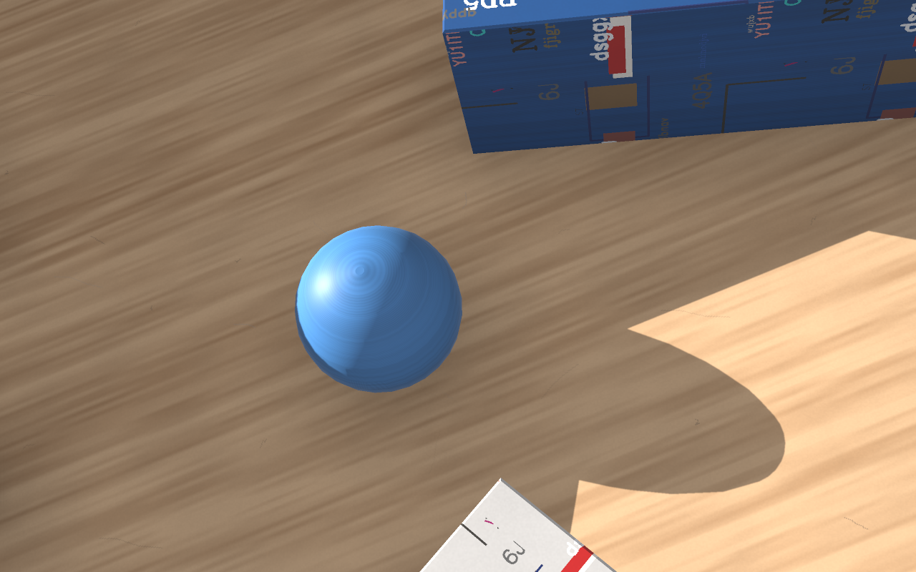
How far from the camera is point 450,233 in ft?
1.40

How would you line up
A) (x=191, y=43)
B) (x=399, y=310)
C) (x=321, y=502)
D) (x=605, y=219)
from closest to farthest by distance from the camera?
1. (x=399, y=310)
2. (x=321, y=502)
3. (x=605, y=219)
4. (x=191, y=43)

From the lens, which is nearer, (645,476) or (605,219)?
(645,476)

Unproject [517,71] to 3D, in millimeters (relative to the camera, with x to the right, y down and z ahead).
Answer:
(21, -75, 394)

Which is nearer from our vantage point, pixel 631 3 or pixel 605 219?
pixel 631 3

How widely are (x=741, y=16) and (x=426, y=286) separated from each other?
13.5cm

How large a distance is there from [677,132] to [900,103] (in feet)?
0.26

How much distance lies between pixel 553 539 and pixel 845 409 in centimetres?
13.3

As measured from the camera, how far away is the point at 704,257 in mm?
406

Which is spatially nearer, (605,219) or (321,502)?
(321,502)

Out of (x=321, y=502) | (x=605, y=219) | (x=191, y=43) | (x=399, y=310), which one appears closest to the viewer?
(x=399, y=310)

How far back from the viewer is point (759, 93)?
404 millimetres

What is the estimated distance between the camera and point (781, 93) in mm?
404

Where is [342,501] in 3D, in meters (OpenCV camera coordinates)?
(-0.040, 0.074, 0.385)

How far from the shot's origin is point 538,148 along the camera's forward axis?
43.6 centimetres

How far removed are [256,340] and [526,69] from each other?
140 millimetres

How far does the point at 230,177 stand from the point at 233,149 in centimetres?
1.3

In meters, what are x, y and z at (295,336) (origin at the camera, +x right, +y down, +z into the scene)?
(-0.060, 0.019, 0.417)

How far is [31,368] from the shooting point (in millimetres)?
428

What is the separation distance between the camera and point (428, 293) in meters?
0.36

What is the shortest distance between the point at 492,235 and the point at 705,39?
0.10 metres

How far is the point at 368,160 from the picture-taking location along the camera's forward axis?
447mm

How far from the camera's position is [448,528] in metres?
0.38
